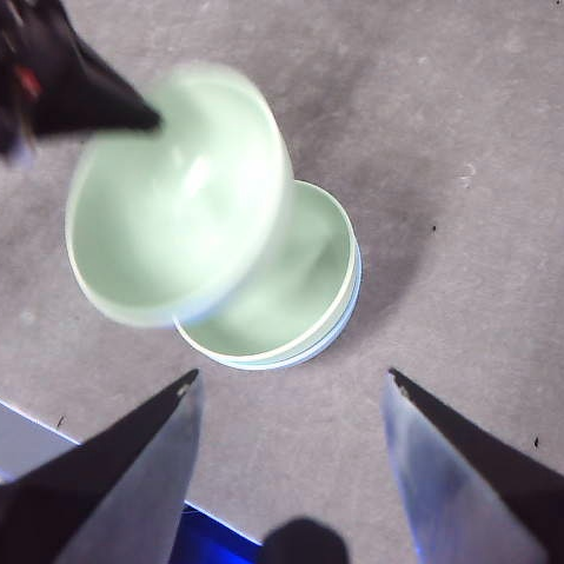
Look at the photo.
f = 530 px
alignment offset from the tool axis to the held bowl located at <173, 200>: 74 mm to the left, 0 mm up
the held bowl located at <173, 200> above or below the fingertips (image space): above
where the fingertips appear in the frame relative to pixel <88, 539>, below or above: above
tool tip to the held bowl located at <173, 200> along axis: 208 mm
